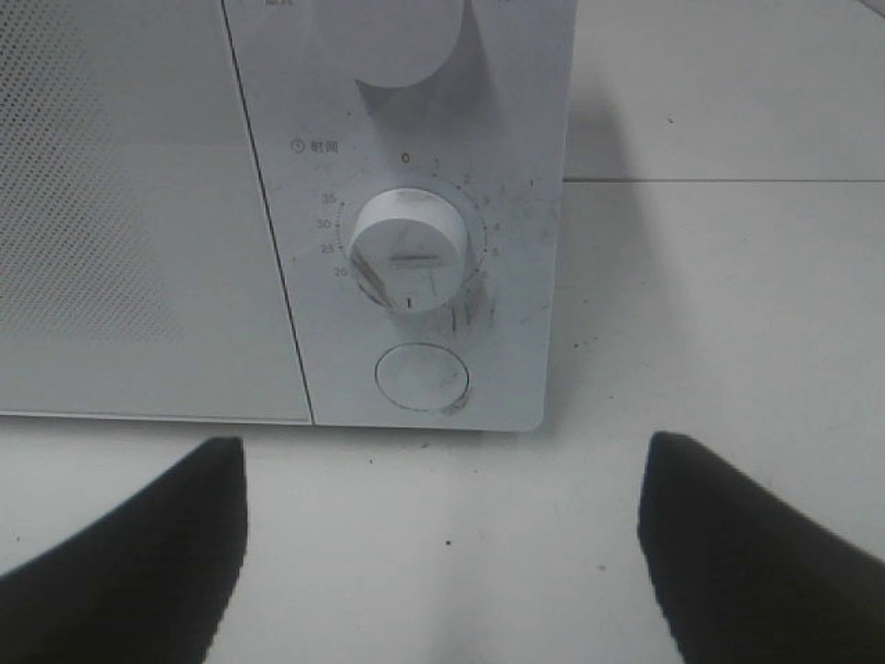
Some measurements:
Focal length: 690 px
The gap from the gripper tips to the round door button is around 5.6 inches.
